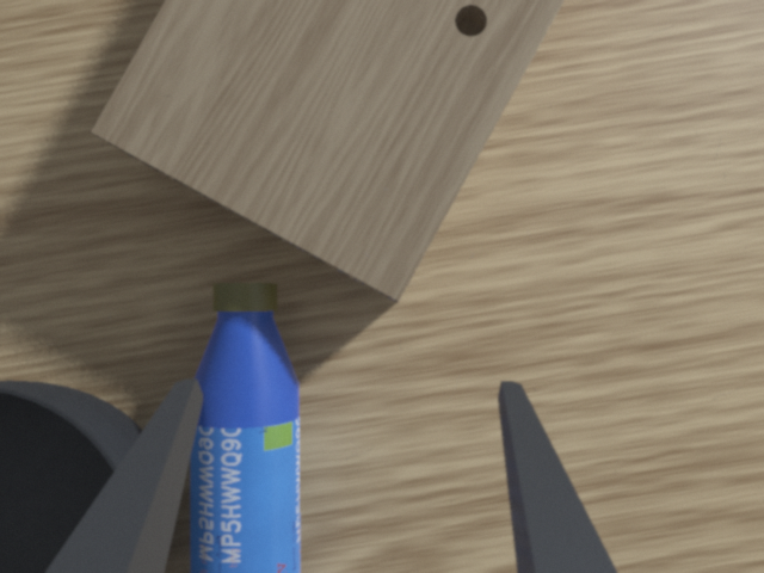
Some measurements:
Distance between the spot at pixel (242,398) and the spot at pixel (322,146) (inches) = 4 inches
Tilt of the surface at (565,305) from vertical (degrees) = 90°
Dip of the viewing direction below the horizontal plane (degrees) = 88°
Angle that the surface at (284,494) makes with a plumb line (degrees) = 33°
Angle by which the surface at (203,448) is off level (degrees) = 34°
